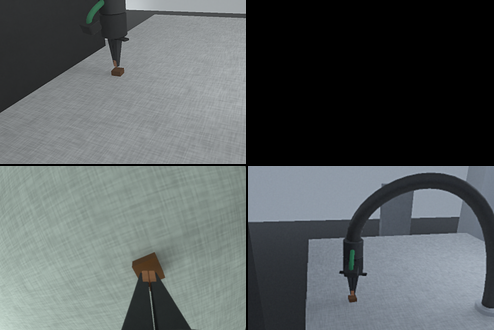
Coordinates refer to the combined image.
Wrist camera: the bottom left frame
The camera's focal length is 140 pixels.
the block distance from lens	6 inches
